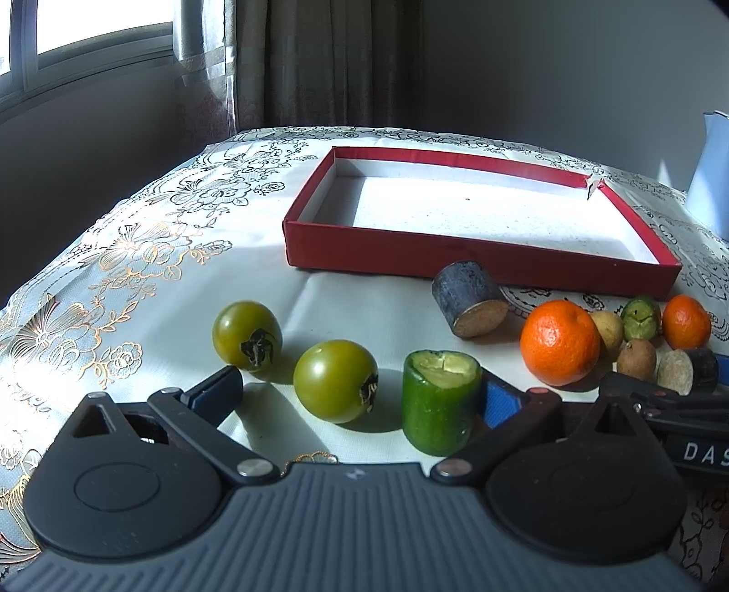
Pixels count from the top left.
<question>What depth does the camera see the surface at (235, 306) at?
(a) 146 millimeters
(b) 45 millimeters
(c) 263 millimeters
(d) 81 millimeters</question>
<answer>(a)</answer>
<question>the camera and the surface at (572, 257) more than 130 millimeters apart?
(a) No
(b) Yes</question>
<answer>(b)</answer>
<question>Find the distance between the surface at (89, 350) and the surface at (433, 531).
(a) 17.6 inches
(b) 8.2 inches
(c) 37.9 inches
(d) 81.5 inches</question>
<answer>(b)</answer>
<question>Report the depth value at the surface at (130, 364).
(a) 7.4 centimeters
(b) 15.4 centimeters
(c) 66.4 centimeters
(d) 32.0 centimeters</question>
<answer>(b)</answer>
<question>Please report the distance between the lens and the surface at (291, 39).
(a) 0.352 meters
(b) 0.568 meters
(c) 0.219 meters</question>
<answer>(b)</answer>
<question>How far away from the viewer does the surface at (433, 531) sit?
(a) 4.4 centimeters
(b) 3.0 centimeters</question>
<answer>(a)</answer>
